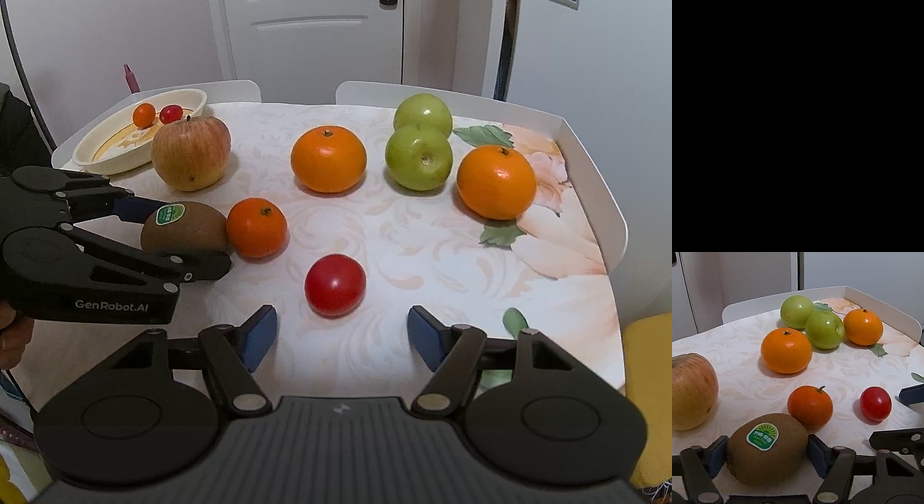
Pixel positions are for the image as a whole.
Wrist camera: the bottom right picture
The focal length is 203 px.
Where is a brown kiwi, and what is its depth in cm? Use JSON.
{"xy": [768, 450], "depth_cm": 12.1}
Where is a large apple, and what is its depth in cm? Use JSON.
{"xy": [680, 391], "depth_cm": 14.4}
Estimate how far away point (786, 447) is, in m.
0.124
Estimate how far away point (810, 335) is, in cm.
24.9
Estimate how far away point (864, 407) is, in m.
0.169
